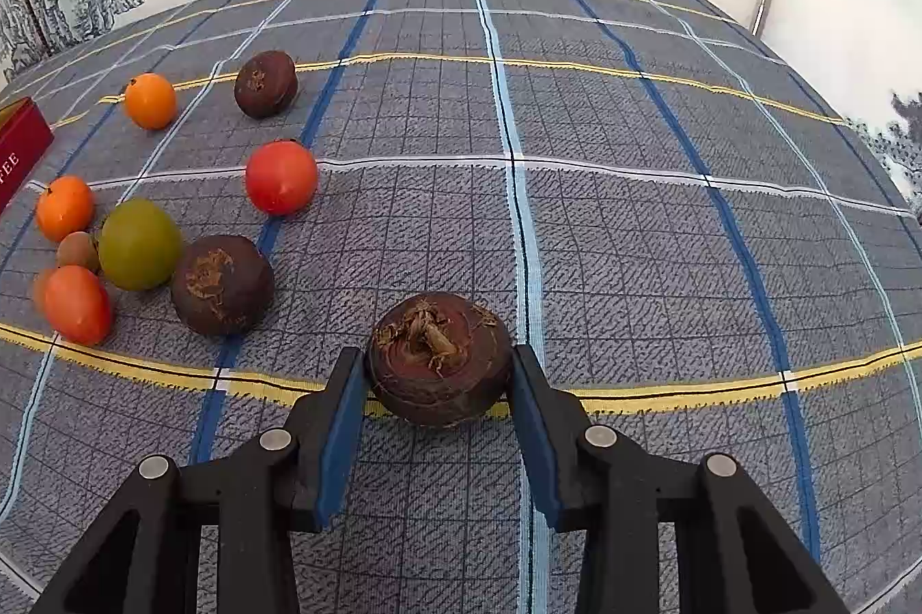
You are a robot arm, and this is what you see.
1. In the picture, is the green fruit at (139,245) further left or further right than the red tomato at (280,174)?
left
2. On the screen, to get to the dark fruit at (439,353), which vertical direction does the red tomato at (280,174) need to take?
down
3. Using the red tomato at (280,174) as the baseline, is the dark fruit at (439,353) closer to the camera or farther from it?
closer
4. Considering only the image's vertical axis, to reach the green fruit at (139,245), which way does the dark fruit at (439,353) need to move?
up
5. The green fruit at (139,245): which way does the dark fruit at (439,353) have to move to get there, right or left?
left
6. Is the dark fruit at (439,353) wider than 0.021 metres across?
yes
